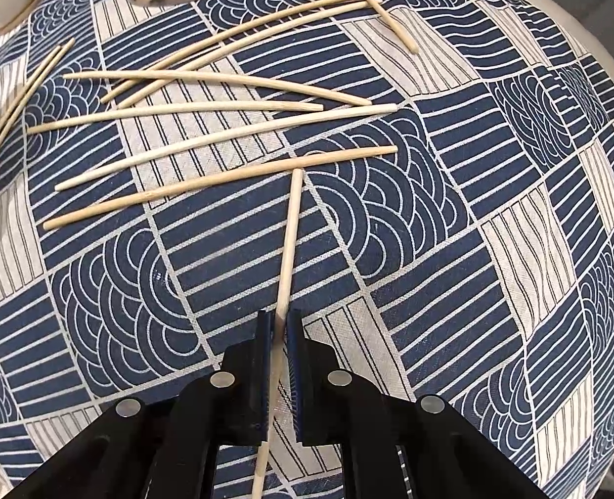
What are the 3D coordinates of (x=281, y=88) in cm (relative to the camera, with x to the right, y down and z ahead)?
(-1.2, -8.4, 14.4)

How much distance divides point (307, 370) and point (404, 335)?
0.218 feet

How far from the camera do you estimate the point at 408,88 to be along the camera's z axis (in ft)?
0.49

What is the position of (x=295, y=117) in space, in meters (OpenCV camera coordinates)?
(-0.005, -0.064, 0.139)

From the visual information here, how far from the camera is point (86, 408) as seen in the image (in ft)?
0.37

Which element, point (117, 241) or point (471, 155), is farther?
point (471, 155)

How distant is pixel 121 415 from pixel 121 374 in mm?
80

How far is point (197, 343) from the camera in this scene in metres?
0.12

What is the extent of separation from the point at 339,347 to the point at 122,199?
4.86 inches

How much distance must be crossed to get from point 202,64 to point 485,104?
17.6 cm

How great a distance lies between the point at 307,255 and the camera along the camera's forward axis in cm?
13.3

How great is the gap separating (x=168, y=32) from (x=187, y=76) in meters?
0.05

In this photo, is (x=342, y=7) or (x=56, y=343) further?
(x=342, y=7)

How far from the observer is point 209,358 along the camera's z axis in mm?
123

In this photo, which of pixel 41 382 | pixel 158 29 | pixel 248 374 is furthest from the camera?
pixel 158 29

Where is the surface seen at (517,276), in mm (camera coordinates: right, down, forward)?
(120, 15, 141)

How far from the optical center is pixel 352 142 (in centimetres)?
14.3

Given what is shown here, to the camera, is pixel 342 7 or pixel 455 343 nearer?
pixel 455 343

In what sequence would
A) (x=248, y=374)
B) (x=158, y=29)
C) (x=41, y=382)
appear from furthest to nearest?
(x=158, y=29) > (x=41, y=382) > (x=248, y=374)

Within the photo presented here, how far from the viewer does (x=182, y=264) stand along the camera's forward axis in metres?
0.13

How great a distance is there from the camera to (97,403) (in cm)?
11.4

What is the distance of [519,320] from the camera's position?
5.43 inches

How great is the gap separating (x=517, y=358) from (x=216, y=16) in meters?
0.28
